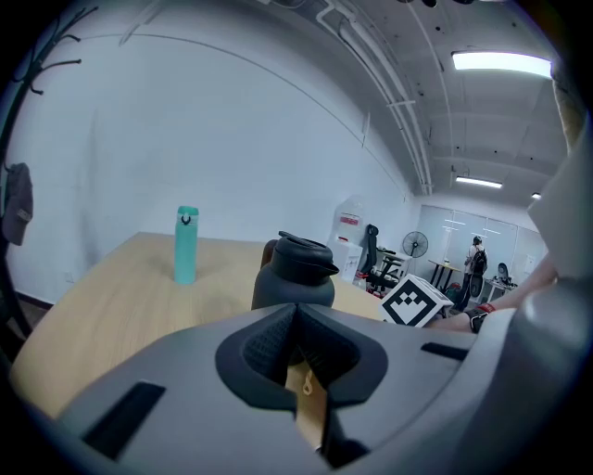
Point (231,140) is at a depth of 83.4cm.
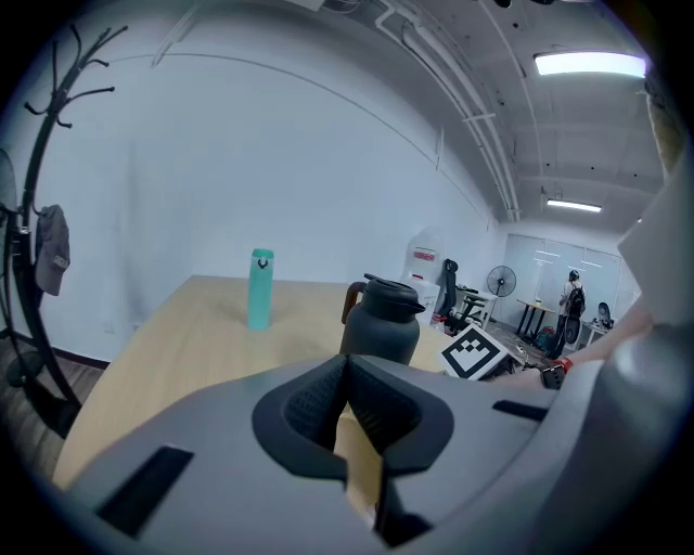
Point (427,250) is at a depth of 150.0cm.
